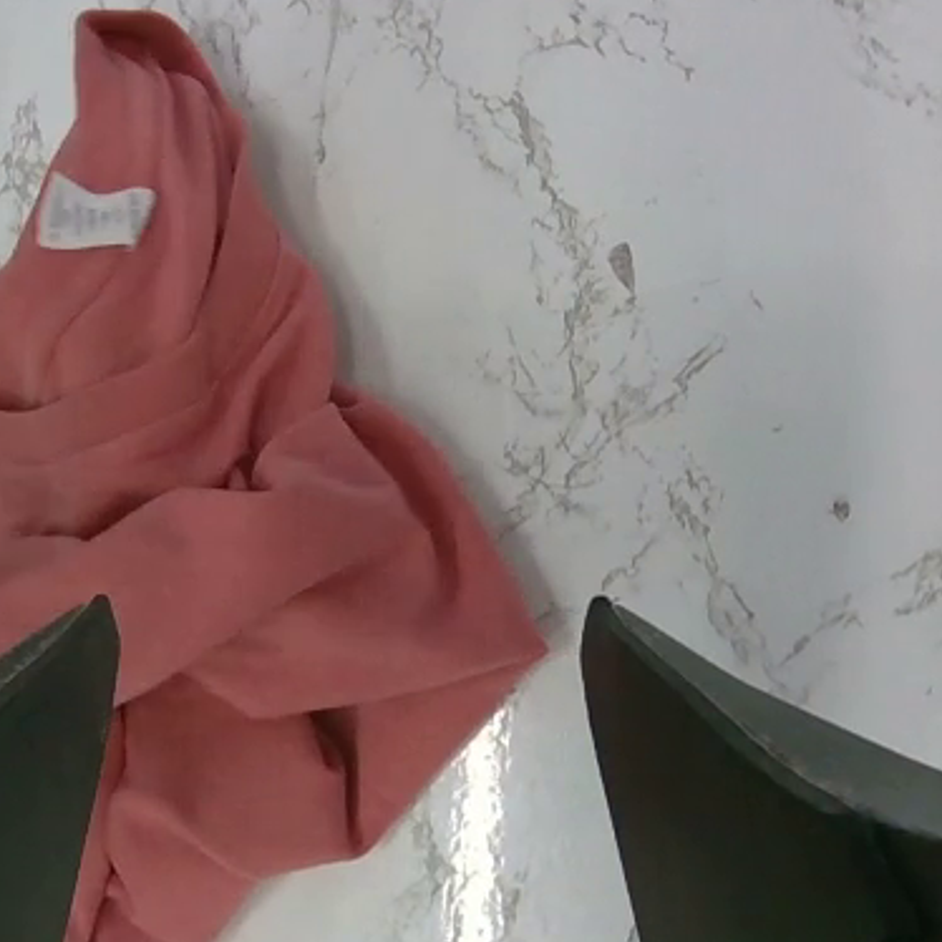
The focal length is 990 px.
Distance from the claw tips to the white tag at x=74, y=215 is estimated at 20.0 centimeters.
Along where the gripper points, the separation between its tips and the cloth at x=129, y=426 is 11.8 centimeters.
The lateral move that lines the hand up with the cloth at x=129, y=426 is 6.3 centimeters to the left.
